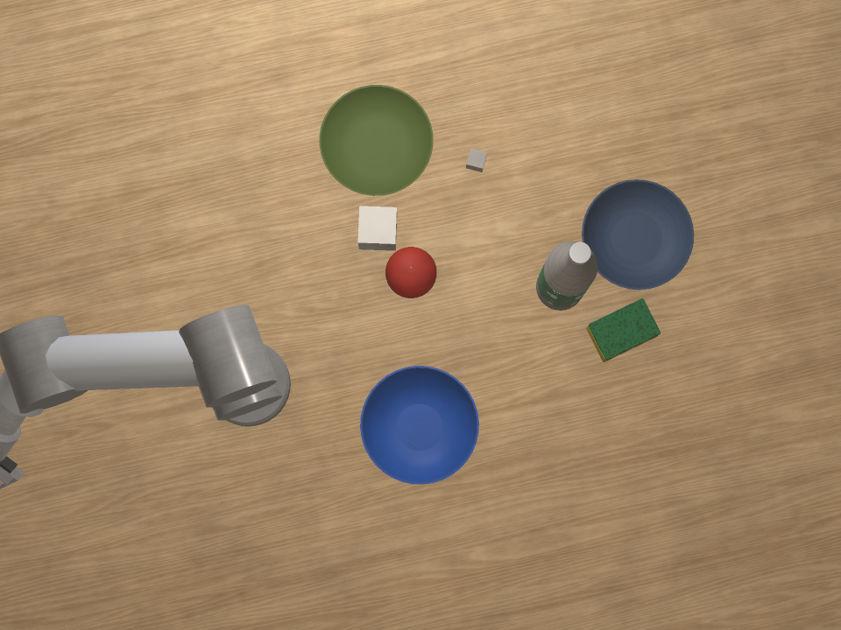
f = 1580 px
The depth of the block located at (378, 227) is 2.45 meters.
The depth of the surface at (627, 212) is 2.51 meters.
The depth of the bowl located at (639, 234) is 2.51 meters.
The depth of the surface at (469, 443) is 2.42 meters.
